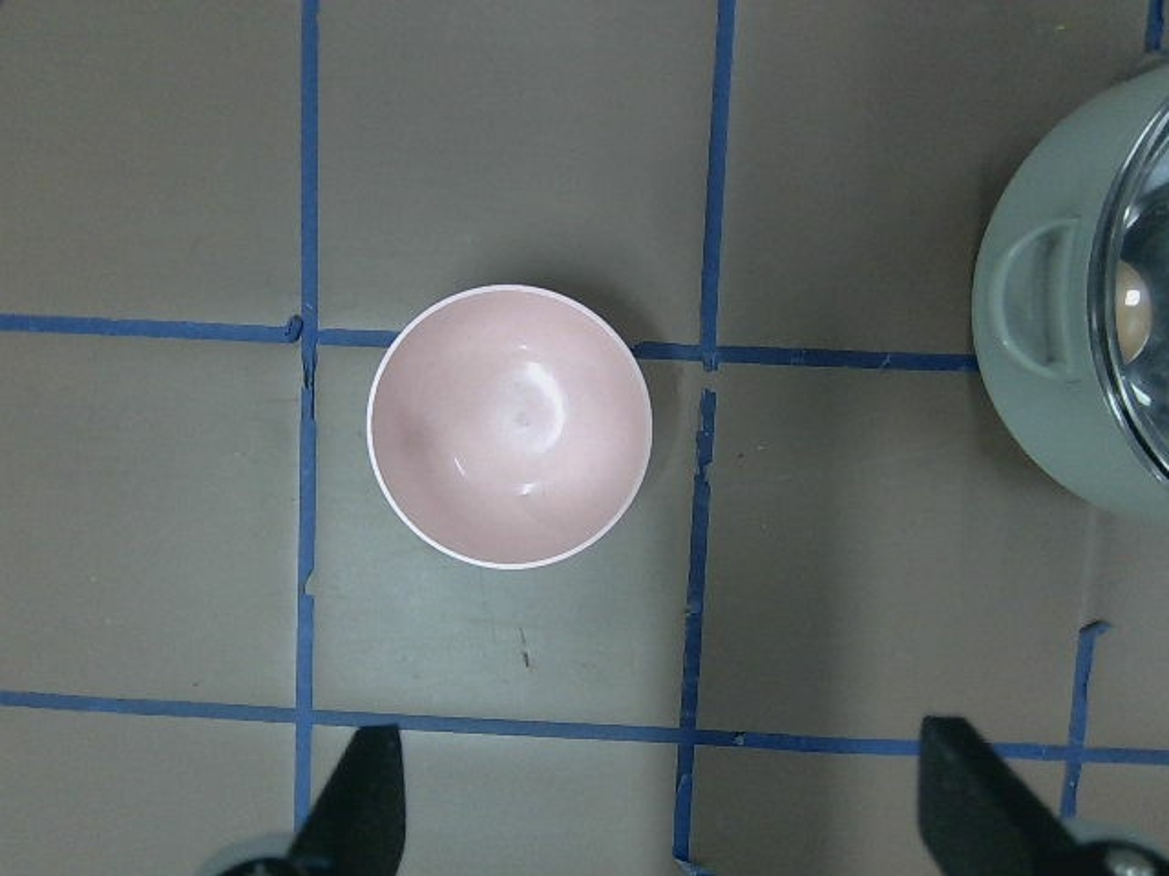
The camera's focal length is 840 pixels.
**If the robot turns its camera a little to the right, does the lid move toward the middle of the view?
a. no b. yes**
b

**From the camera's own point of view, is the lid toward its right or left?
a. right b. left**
a

